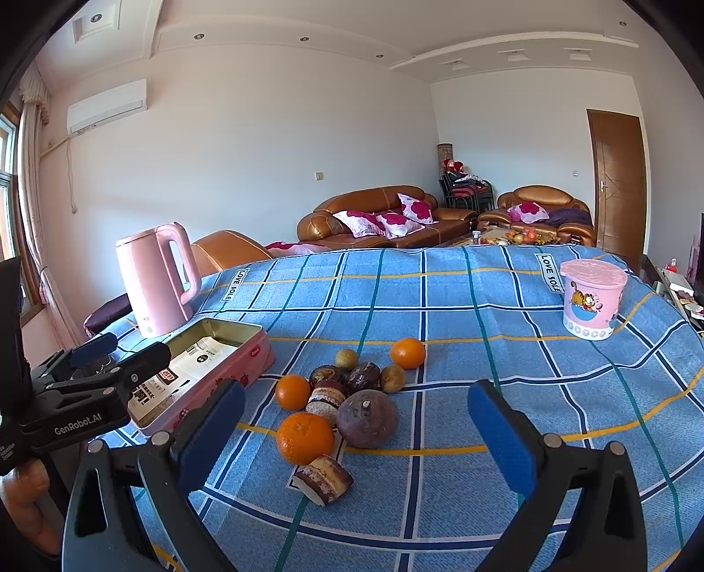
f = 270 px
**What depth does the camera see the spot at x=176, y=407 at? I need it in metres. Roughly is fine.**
0.20 metres.

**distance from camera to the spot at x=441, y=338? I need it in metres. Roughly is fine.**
0.32 metres.

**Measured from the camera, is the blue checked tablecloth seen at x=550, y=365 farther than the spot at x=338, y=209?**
No.

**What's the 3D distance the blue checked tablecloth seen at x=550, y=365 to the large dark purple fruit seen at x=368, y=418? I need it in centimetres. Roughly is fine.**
21 centimetres.

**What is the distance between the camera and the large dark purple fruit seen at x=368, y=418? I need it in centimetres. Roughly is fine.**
18 centimetres.

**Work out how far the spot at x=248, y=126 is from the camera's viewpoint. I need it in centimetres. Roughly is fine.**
205 centimetres.

